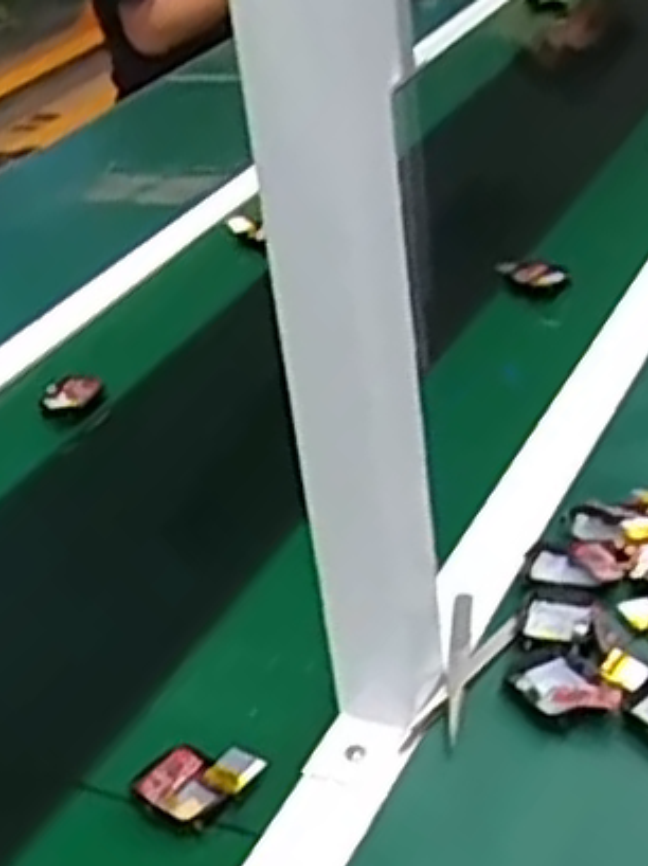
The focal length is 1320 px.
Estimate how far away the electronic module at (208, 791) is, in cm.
60.3
